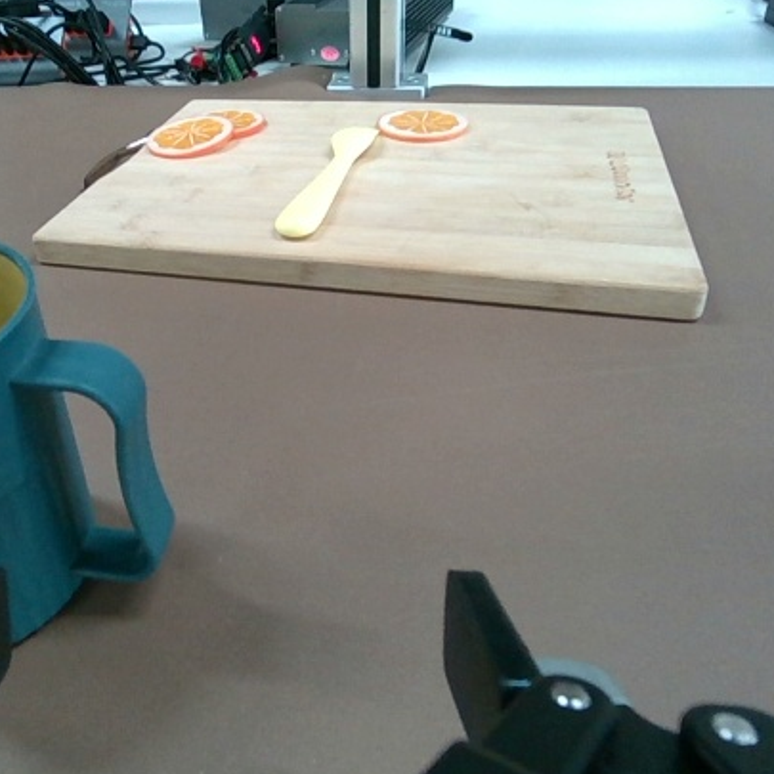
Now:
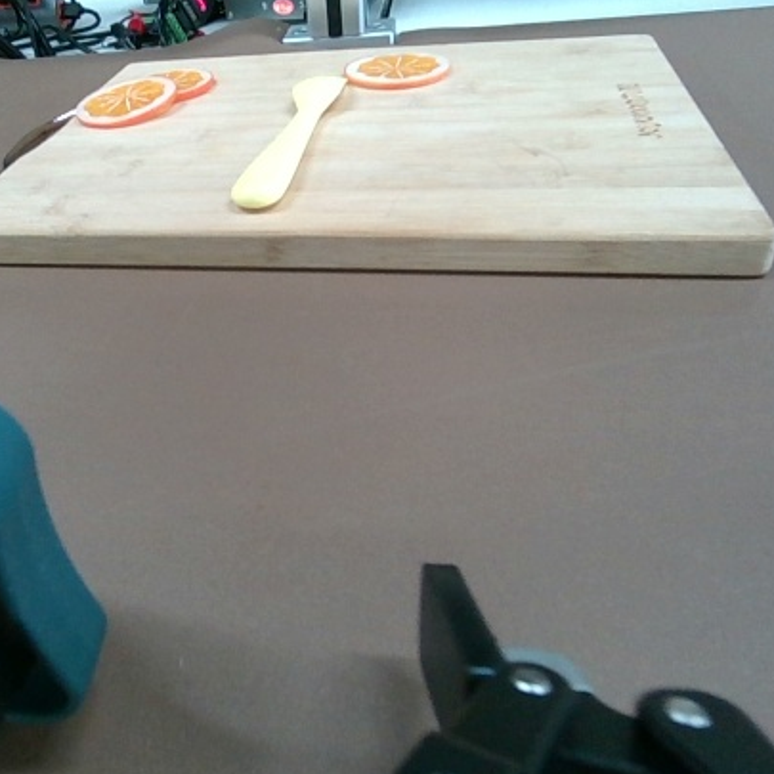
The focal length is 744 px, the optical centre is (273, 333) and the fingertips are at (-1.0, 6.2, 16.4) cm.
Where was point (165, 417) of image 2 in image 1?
[213, 395]
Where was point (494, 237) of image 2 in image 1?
[482, 275]
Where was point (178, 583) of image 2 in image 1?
[220, 509]
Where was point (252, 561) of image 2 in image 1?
[275, 499]
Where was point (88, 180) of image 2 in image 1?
[157, 203]
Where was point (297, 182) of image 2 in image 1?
[329, 217]
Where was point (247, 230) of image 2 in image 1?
[286, 254]
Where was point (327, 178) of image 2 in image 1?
[355, 216]
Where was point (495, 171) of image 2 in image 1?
[492, 220]
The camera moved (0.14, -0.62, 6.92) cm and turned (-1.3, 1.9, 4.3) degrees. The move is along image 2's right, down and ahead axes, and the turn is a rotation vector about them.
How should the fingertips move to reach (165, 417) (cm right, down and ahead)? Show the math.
In image 1: (213, 395)
Lens distortion: small
With the camera's turn undone = (213, 395) rotated by (1.3, -1.9, -4.3) degrees = (192, 383)
Shift in y = 383 - 417 = -34 px
Pixels from centre = 383 - 333 = 50 px
Depth = (focal length · move down - pixels from centre · move ahead) / shift = (744 · (-0.62) - 50 · 6.92) / (-34) = (-461.28 - 346) / (-34) = -807.28 / (-34) = 23.7 cm
Right of the camera = (x - centre x) · depth / focal length = (165 - 273) · 23.7 / 744 = -3.4 cm
Down from the camera = (y - centre y) · depth / focal length = (417 - 333) · 23.7 / 744 = 2.7 cm
Offset = (right, down, depth) - fingertips = (-3.4, 2.7, 23.7) - (-1.0, 6.2, 16.4) = (-2.4, -3.5, 7.3) cm
Would the fingertips close on that exact spot? no
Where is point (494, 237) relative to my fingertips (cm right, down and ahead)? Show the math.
In image 1: (482, 275)
Lens distortion: small
With the camera's turn undone = (482, 275) rotated by (1.3, -1.9, -4.3) degrees = (451, 244)
Shift in x = 451 - 494 = -43 px
Pixels from centre = 451 - 273 = 178 px
Depth = (focal length · move right - pixels from centre · move ahead) / shift = (744 · 0.14 - 178 · 6.92) / (-43) = (104.16 - 1231.76) / (-43) = -1127.6 / (-43) = 26.2 cm
Right of the camera = (x - centre x) · depth / focal length = (494 - 273) · 26.2 / 744 = 7.8 cm
Down from the camera = (y - centre y) · depth / focal length = (237 - 333) · 26.2 / 744 = -3.4 cm
Offset = (right, down, depth) - fingertips = (7.8, -3.4, 26.2) - (-1.0, 6.2, 16.4) = (8.8, -9.6, 9.8) cm
Would the fingertips close on that exact spot? no
